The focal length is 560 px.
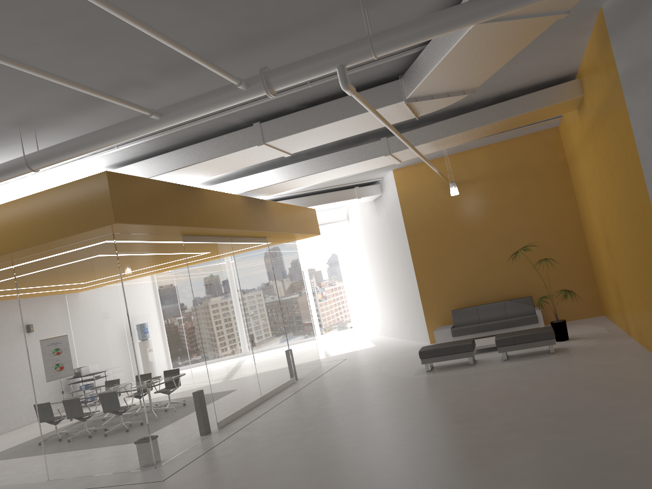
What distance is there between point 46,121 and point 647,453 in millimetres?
7071

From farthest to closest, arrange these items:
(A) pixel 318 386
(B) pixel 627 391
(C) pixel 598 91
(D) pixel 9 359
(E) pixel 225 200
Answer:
(A) pixel 318 386 > (E) pixel 225 200 > (D) pixel 9 359 > (C) pixel 598 91 > (B) pixel 627 391

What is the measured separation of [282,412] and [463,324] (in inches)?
221

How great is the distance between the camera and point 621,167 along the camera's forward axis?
7527mm

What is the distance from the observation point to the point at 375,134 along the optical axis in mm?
10437

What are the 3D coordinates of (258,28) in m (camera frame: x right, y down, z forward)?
(-0.64, -2.07, 5.41)

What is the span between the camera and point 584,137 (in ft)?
32.5

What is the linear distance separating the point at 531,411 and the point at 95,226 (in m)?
5.90

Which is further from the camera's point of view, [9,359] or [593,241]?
[593,241]

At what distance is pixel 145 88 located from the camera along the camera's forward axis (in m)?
6.25

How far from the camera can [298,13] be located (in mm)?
5275

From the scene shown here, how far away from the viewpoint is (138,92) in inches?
249

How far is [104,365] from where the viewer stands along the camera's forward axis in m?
7.93

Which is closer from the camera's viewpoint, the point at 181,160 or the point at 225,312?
the point at 181,160

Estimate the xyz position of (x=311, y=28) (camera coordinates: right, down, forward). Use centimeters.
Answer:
(-14, -216, 566)

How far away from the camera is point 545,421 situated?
6255 millimetres

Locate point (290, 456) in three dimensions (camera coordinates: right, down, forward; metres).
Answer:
(-0.43, 2.60, 6.94)

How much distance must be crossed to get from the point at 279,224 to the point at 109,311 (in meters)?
5.07

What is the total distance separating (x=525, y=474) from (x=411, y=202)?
9874 mm

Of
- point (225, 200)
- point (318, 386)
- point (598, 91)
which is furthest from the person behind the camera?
point (318, 386)

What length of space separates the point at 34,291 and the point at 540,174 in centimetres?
1088

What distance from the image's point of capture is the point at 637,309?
8.68m

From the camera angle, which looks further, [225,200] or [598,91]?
[225,200]
